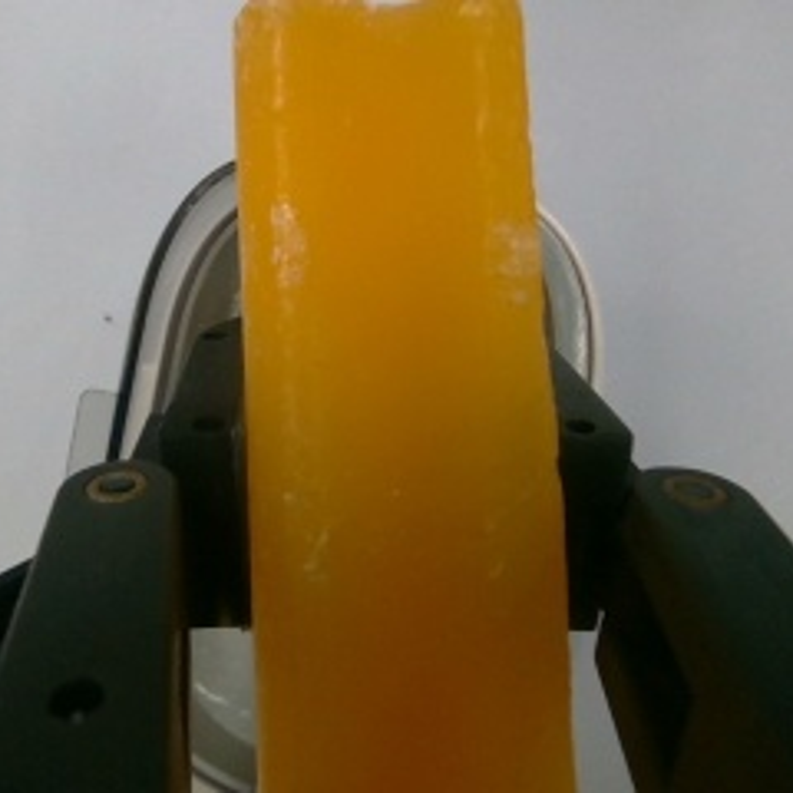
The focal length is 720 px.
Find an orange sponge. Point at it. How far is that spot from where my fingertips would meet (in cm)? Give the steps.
Where the fingertips would meet: pixel (381, 409), depth ≈ 11.2 cm
Orange sponge: pixel (394, 431), depth ≈ 7.6 cm
Ahead = object depth - fingertip depth = 7.6 - 11.2 = -3.6 cm
Right of the fingertips ≈ -0.2 cm
Down from the fingertips ≈ 0.2 cm
Straight-line distance = √(ahead² + right² + down²) = √((-3.6)² + (-0.2)² + 0.2²) = 3.6 cm
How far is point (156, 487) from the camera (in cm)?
7.7
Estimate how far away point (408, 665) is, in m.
0.074
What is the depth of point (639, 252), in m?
0.183
